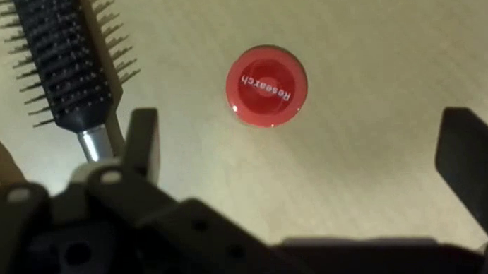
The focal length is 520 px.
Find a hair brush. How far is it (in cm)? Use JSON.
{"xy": [62, 63], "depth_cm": 35.5}
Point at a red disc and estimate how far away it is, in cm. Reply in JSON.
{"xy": [266, 78], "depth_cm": 35.7}
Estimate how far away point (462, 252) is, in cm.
9.6
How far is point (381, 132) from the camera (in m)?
0.36
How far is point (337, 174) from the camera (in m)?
0.36
